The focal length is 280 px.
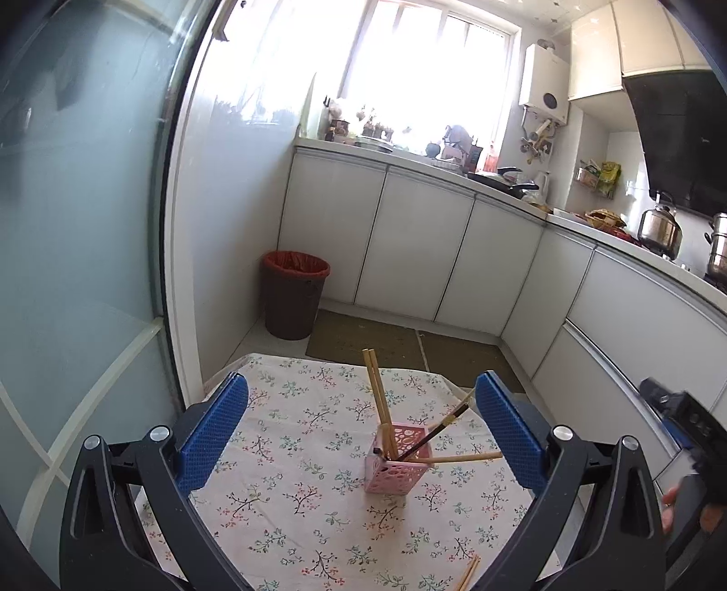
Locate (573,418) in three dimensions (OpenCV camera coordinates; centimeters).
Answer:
(74.1, 42.5, 71.4)

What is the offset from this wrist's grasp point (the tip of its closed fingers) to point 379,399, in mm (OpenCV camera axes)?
(22, 105, 237)

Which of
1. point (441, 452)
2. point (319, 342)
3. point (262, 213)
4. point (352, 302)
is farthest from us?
point (352, 302)

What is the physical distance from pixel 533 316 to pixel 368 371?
3.543 feet

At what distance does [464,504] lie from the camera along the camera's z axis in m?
0.344

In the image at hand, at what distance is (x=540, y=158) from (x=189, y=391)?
211.1cm

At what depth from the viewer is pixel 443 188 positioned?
1089mm

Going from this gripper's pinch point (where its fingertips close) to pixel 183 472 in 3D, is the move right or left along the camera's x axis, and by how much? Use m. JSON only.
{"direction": "left", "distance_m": 0.050}

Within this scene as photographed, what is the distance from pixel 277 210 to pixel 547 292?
1.213 meters

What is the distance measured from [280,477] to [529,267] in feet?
4.427

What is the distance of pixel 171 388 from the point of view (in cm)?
35.8

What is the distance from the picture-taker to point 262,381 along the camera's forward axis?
0.510 metres

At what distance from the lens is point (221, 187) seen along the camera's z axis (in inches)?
22.67

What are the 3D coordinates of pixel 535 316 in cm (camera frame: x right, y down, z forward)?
(78.3, 8.7, 111.0)

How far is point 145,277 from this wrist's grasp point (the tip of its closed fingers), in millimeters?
311

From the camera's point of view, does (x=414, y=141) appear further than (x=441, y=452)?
Yes

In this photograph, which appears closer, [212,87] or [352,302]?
[212,87]

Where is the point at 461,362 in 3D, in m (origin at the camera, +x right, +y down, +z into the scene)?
(0.457, 0.300, 1.229)

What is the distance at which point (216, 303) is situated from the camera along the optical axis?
722 millimetres

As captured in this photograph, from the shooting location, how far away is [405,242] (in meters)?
1.191

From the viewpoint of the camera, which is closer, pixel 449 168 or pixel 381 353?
pixel 381 353

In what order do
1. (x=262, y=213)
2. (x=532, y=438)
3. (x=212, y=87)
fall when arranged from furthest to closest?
(x=262, y=213), (x=212, y=87), (x=532, y=438)

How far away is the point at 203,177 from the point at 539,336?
51.74 inches

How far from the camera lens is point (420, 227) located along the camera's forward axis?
1160 mm

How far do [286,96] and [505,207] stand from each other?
1.006m

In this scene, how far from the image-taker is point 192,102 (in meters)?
0.222

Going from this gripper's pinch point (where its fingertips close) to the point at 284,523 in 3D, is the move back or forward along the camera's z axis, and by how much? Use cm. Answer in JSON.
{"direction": "forward", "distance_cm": 14.2}
